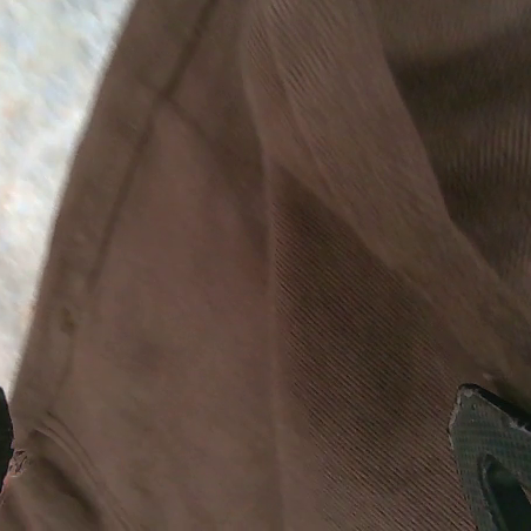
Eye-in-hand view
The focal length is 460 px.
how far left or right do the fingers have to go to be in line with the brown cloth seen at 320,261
0.9in to the right to line up with the brown cloth seen at 320,261.

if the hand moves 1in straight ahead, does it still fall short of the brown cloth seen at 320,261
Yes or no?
Yes

